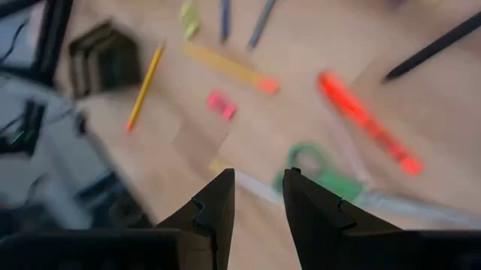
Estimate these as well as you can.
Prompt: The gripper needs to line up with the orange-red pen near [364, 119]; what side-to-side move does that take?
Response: Right by 0.119 m

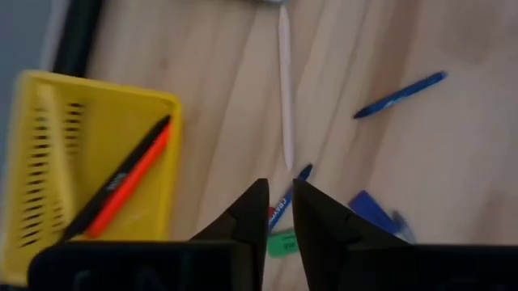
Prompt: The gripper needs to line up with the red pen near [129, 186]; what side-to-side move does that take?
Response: Left by 0.124 m

